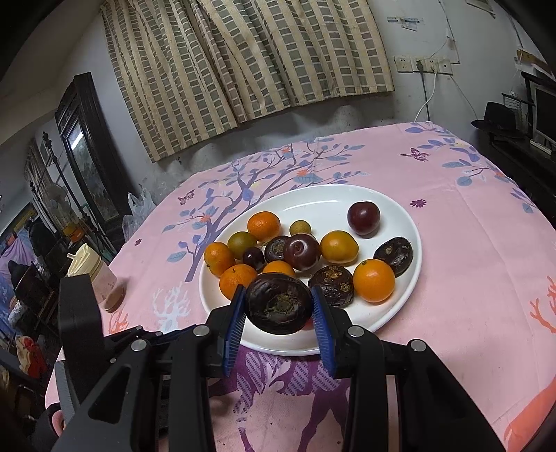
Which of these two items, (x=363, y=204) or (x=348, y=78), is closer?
(x=363, y=204)

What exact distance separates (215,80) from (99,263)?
879 millimetres

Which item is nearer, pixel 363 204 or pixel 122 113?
pixel 363 204

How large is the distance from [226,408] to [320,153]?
0.54m

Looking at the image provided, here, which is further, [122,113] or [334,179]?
[122,113]

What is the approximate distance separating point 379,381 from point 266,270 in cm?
17.0

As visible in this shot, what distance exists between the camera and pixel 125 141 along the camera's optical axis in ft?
3.82

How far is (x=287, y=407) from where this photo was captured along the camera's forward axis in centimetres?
13.6

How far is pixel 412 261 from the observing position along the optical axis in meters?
0.17

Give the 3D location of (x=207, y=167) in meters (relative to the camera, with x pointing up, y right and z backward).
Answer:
(0.430, -0.447, -1.234)

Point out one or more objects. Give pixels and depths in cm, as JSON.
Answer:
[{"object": "firm dark fruit", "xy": [278, 303], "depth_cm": 9.7}]

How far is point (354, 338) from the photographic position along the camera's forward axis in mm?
74

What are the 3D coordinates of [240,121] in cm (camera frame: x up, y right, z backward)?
(54.4, -18.5, -89.5)

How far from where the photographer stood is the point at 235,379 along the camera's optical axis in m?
0.17

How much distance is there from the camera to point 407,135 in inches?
17.74

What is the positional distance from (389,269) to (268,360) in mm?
135

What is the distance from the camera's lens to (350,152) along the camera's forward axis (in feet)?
1.51

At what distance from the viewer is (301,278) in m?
0.23
